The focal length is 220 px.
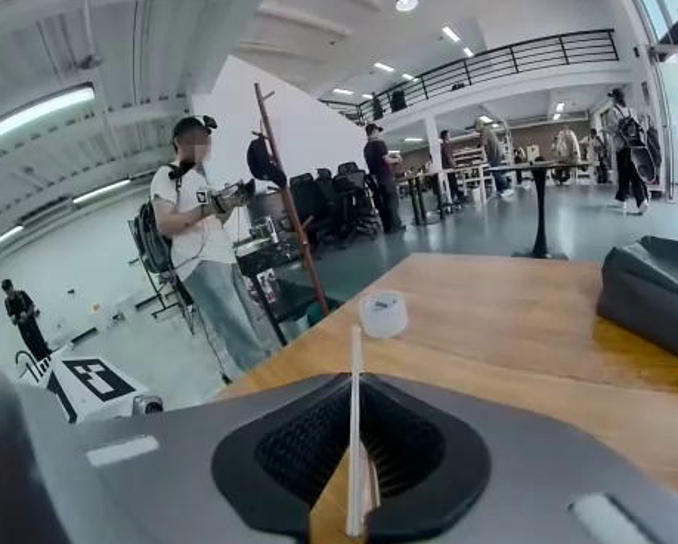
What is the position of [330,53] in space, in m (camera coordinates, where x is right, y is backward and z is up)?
(-0.269, -3.380, 4.378)

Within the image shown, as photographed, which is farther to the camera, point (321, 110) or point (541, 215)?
point (321, 110)

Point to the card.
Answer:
[355, 425]

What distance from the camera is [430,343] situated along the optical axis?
40.6cm

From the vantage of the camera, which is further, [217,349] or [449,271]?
[217,349]

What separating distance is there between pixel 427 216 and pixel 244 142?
9.610 ft

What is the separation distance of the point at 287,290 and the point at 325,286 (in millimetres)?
336

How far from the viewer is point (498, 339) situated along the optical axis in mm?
352

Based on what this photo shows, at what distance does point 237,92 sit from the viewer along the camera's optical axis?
230.9cm

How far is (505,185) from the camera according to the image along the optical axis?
12.165 ft

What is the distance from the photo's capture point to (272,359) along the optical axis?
0.495 m

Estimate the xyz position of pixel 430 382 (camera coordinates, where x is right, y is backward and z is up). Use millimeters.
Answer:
(147, -328, -182)

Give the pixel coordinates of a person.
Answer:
(204, 263)

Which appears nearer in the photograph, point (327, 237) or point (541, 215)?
point (541, 215)

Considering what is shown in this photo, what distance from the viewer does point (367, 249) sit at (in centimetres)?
267.7

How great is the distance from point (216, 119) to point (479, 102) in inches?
211.13

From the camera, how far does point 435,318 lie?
1.542ft

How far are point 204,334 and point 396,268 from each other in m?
2.510

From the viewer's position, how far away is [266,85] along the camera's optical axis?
9.145 ft
